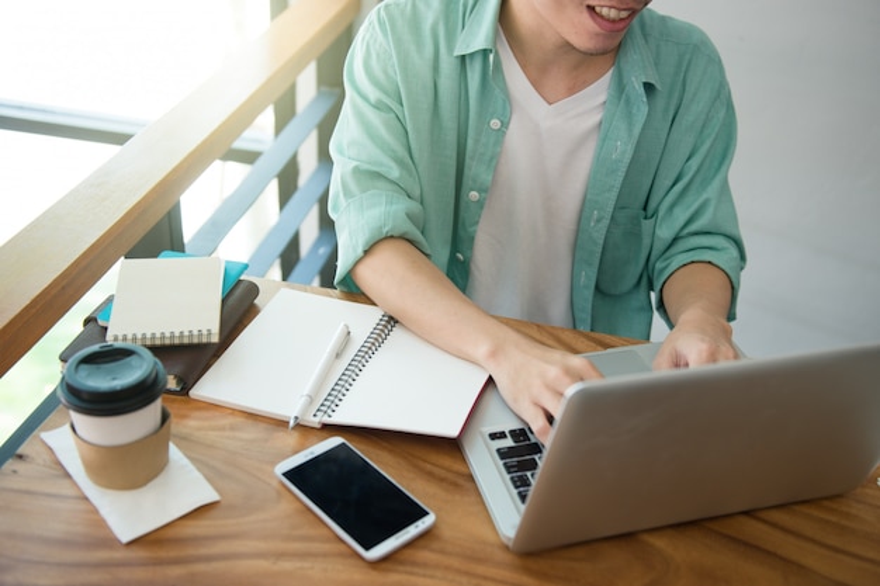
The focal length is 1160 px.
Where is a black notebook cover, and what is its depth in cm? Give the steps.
Location: (176, 354)
Endpoints: (61, 360), (256, 297)
Size in the image = √((256 - 61)² + (360 - 297)²) = 205 px
Physical size ≈ 20.5 cm
Distance from the camera = focal length × physical size / size in the image = 1160 × 20.5 / 205 = 116.0 cm
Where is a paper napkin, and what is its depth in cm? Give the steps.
Location: (139, 500)
Endpoints: (42, 439), (217, 500)
Size in the image = √((217 - 42)² + (500 - 439)²) = 185 px
Physical size ≈ 16.3 cm
Distance from the camera = focal length × physical size / size in the image = 1160 × 16.3 / 185 = 102.2 cm
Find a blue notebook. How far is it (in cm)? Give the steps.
Location: (228, 280)
Endpoints: (99, 314), (246, 263)
Size in the image = √((246 - 99)² + (314 - 263)²) = 156 px
Physical size ≈ 17.2 cm
Distance from the camera = focal length × physical size / size in the image = 1160 × 17.2 / 156 = 127.9 cm
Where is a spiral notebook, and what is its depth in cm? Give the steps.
Location: (353, 380)
Endpoints: (224, 354), (480, 391)
Size in the image = √((480 - 224)² + (391 - 354)²) = 259 px
Physical size ≈ 26.2 cm
Distance from the camera = focal length × physical size / size in the image = 1160 × 26.2 / 259 = 117.3 cm
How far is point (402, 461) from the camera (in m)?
1.096
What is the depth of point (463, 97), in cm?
144.8
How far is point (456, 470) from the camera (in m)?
1.092
